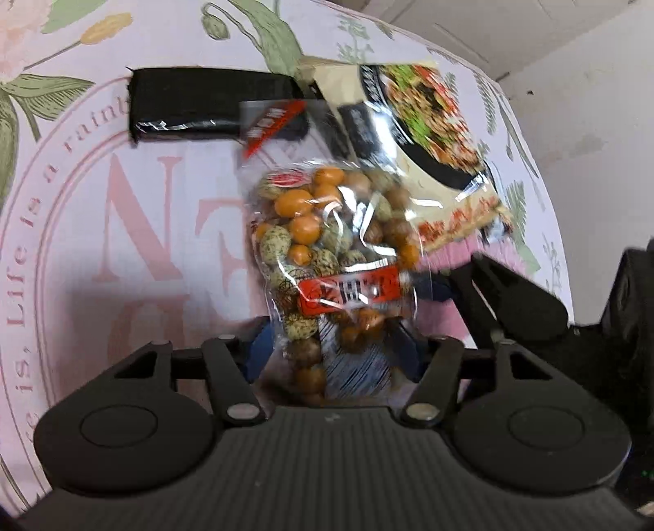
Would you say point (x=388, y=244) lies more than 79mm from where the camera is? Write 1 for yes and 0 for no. 1
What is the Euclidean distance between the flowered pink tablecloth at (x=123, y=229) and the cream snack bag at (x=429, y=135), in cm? Straight line: 20.7cm.
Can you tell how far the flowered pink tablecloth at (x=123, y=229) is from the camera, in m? The flowered pink tablecloth at (x=123, y=229) sits about 0.131m away.
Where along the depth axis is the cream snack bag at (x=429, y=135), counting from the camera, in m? The cream snack bag at (x=429, y=135) sits about 0.205m away.
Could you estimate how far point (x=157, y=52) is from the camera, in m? About 0.159m.
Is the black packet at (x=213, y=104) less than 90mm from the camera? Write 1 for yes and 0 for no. 0
